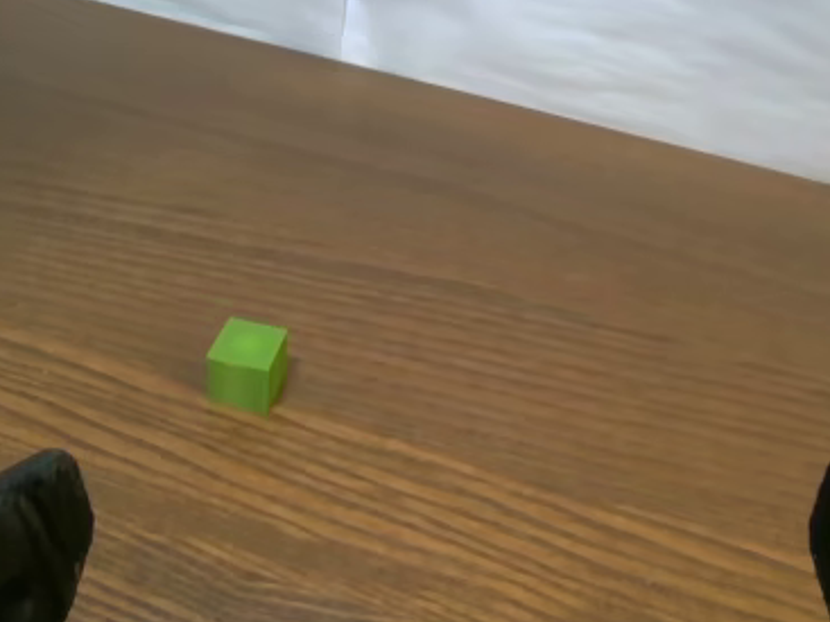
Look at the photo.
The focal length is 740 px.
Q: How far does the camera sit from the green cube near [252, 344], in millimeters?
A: 315 millimeters.
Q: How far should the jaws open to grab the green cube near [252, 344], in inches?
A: 1.2 inches.
